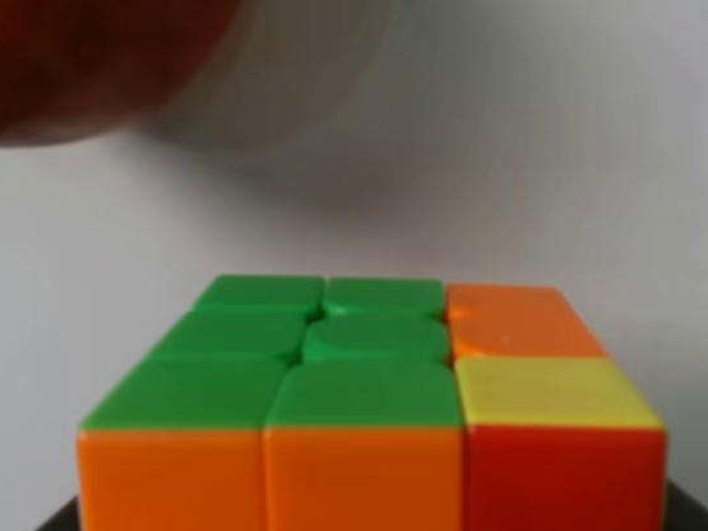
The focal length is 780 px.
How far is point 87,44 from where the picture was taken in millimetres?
111

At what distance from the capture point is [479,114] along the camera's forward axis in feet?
0.524

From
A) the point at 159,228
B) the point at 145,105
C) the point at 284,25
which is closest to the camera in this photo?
the point at 145,105

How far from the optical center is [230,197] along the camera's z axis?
0.176 metres

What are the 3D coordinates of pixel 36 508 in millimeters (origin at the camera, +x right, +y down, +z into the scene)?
(-88, 67, 218)

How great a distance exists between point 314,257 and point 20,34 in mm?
87

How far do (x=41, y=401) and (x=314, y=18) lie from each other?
12.2cm

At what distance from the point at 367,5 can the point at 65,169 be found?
80 mm

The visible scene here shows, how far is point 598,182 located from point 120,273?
112mm

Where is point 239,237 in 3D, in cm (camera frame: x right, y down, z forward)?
(-2.6, -0.7, 17.9)

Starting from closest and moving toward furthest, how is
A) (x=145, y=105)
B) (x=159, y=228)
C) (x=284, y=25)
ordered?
(x=145, y=105)
(x=284, y=25)
(x=159, y=228)

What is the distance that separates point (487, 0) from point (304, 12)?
0.121ft

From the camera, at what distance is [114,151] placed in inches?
7.02

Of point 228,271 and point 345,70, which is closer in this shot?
point 345,70

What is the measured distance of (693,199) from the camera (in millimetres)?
157

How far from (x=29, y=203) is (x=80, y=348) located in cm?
3.8

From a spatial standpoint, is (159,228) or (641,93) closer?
(641,93)

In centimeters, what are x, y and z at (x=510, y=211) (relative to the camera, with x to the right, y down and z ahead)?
(3.3, -1.1, 16.5)

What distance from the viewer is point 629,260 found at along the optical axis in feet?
0.537

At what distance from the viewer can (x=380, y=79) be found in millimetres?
161

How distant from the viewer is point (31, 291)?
19.5cm

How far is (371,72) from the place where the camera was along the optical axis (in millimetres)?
161
